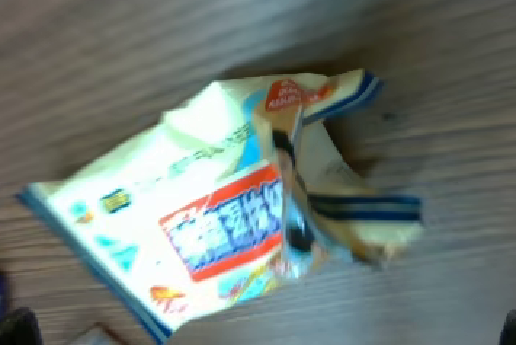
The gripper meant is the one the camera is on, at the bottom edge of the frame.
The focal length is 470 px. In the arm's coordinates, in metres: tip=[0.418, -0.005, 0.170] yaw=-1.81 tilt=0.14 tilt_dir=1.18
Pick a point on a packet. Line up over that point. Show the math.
Packet: pixel (221, 203)
Where the gripper would land: (305, 142)
Offset right in the image ≈ -0.045 m
Offset up in the image ≈ -0.049 m
Image right, in the arm's axes = (cos(yaw), sin(yaw)) = (cos(-1.81), sin(-1.81)) = (-0.237, -0.972)
Image up, in the arm's axes = (-sin(yaw), cos(yaw)) = (0.972, -0.237)
Move = offset right * image right + offset up * image up = -0.045 * (-0.237, -0.972) + (-0.049) * (0.972, -0.237) = (-0.037, 0.055) m
New position = tip + move = (0.418, -0.005) + (-0.037, 0.055) = (0.381, 0.050) m
Length of the move = sqrt((-0.037)^2 + 0.055^2) = 0.066 m
Already lined up (within 0.02 m)? 0.066 >= 0.02, so no
